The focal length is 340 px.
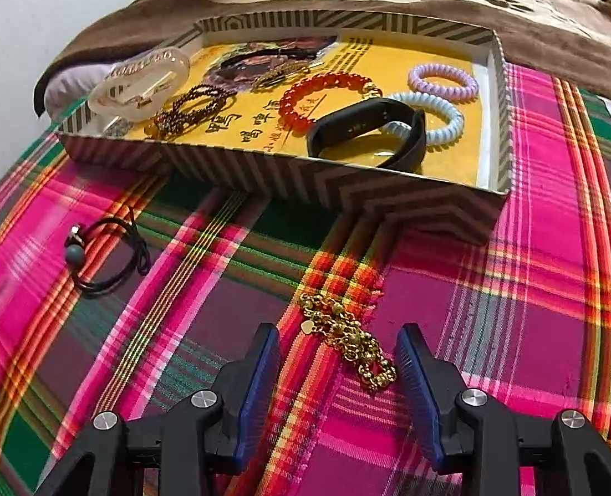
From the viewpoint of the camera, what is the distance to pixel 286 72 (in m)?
0.258

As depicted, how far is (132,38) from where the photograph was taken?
1.638 feet

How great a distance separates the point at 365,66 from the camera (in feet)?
0.825

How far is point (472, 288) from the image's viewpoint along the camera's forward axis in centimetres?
13.2

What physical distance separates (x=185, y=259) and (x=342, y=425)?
0.107m

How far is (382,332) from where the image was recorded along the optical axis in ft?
0.417

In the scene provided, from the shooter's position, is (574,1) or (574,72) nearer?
(574,72)

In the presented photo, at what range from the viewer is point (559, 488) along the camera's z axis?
4.4 cm

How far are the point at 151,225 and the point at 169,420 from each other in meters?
0.135

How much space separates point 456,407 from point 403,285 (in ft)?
0.231

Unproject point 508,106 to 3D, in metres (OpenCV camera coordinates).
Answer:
(0.107, -0.077, 0.149)

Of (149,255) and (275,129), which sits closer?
(149,255)

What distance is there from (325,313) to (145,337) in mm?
83

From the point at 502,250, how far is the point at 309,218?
0.311 feet

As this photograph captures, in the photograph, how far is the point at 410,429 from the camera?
104 millimetres

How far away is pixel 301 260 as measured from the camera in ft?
0.502

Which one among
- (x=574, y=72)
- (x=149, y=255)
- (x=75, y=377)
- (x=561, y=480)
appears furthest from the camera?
(x=574, y=72)

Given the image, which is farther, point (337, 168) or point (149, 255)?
point (149, 255)

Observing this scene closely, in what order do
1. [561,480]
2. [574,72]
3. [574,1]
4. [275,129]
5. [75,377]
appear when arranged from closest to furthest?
[561,480] < [75,377] < [275,129] < [574,72] < [574,1]

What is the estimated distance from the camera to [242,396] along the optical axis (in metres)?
0.082

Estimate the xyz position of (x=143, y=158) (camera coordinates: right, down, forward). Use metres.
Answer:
(-0.102, -0.055, 0.190)

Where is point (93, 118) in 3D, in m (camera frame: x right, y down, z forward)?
(-0.198, -0.118, 0.254)

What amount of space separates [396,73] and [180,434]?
10.59 inches
